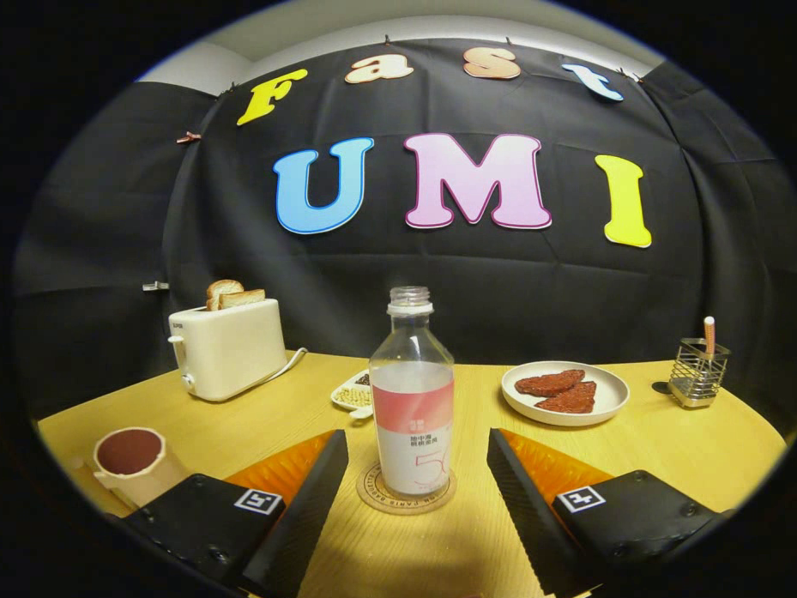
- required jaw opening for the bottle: 5 cm
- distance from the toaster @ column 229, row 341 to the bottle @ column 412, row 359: 39 cm
